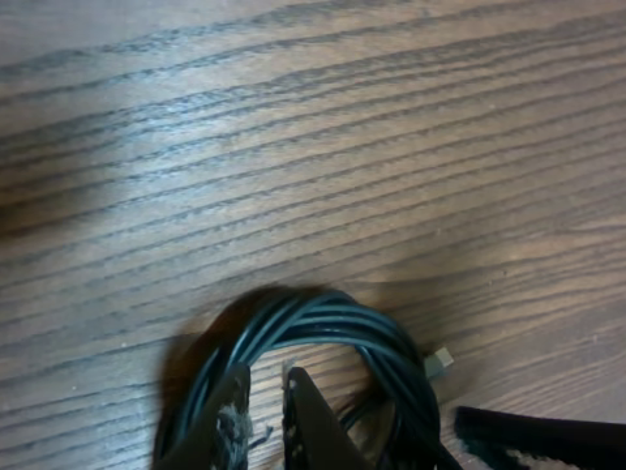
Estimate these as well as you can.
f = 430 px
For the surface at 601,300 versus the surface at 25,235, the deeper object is the surface at 601,300.
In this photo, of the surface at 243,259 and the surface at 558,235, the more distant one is the surface at 558,235.
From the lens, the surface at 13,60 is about 105 mm away.
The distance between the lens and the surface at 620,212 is 260 mm.
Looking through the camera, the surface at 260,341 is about 149 mm away.
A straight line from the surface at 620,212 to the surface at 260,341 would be 230 mm long.
